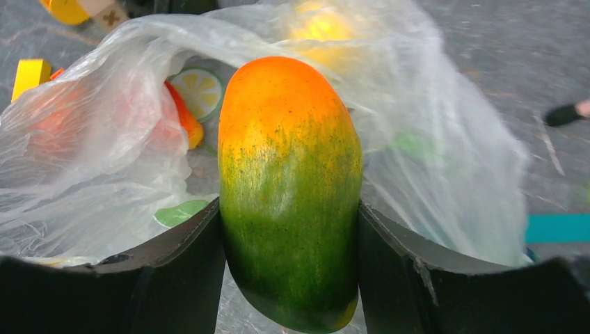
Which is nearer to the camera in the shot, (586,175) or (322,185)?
(322,185)

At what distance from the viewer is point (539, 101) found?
12.42 inches

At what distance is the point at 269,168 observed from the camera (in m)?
0.10

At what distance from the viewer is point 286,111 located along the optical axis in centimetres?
10.9

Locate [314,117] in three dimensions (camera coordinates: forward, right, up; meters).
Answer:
(0.109, 0.008, 0.018)

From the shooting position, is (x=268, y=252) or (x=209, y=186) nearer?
(x=268, y=252)

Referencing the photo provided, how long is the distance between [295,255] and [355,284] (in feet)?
0.11

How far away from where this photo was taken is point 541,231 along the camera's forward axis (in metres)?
0.27

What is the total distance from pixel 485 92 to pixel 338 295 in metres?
0.30

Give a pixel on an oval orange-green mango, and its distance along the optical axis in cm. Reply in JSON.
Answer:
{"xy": [289, 188], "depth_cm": 10.4}

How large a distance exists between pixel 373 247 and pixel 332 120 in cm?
4.8

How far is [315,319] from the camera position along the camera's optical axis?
0.370ft

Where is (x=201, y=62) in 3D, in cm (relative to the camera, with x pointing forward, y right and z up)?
(32.6, -10.0, 11.5)

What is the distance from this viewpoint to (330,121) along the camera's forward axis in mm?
111

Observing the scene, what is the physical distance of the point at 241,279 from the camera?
0.385 ft

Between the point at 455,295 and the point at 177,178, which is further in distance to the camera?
the point at 177,178

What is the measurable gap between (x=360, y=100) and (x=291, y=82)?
0.09 m

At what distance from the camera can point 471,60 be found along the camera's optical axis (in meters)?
0.33
